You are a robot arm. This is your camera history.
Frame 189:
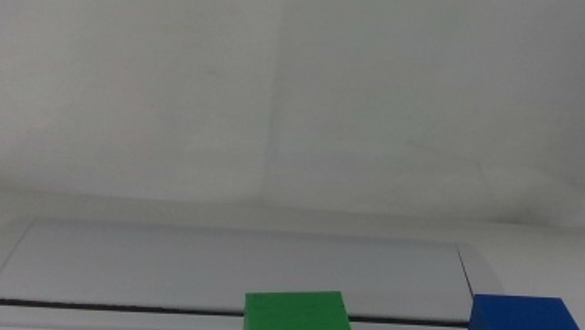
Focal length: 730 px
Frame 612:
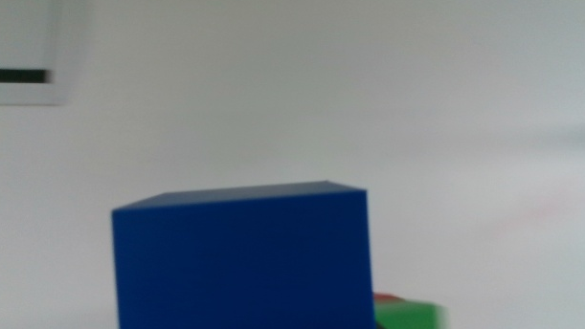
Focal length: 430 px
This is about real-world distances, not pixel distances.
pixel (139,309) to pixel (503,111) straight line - 33 centimetres.
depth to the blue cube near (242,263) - 9 centimetres.
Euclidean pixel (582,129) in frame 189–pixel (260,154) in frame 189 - 25 centimetres.
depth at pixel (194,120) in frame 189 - 54 centimetres.
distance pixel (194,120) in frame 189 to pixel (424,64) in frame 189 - 17 centimetres.
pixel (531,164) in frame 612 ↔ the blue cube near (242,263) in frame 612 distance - 32 centimetres.
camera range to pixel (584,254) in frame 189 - 54 centimetres.
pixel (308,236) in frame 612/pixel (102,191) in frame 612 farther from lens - Pixel (102,191) in frame 612.
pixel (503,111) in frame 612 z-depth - 34 centimetres.
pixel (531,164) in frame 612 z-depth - 34 centimetres.
